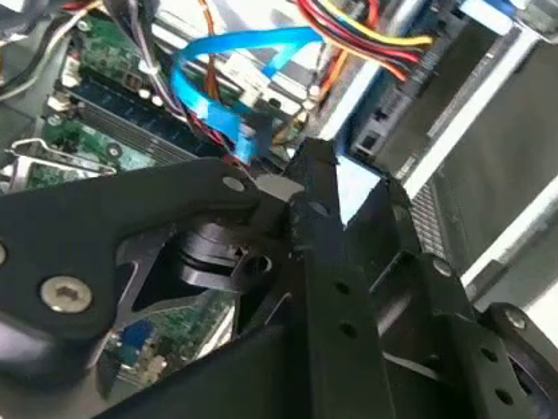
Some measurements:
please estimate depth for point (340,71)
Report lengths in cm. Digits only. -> 26.7
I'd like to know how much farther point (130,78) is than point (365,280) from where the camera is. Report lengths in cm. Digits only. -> 24.8
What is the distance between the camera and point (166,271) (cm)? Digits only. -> 10.5
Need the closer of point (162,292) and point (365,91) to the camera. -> point (162,292)
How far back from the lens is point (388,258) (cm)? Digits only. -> 12.9
